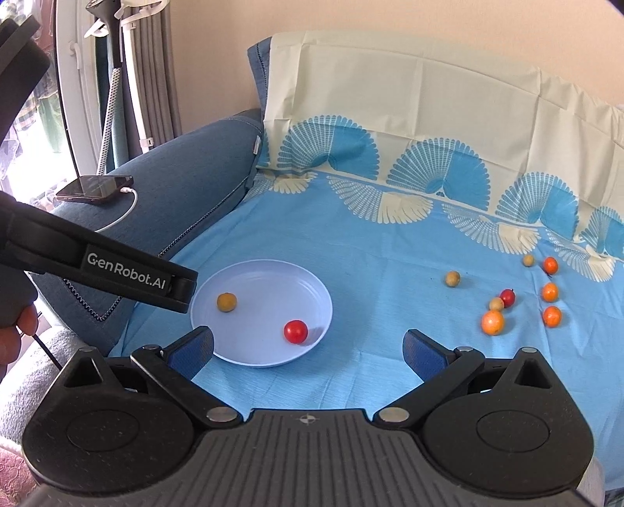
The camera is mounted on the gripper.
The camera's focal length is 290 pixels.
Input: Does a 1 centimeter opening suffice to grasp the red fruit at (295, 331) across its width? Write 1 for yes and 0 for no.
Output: 0
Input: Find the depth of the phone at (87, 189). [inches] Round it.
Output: 14
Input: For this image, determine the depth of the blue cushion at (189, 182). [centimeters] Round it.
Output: 50
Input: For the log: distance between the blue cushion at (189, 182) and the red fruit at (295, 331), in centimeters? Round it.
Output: 34
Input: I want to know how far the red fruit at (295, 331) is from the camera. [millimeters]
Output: 354
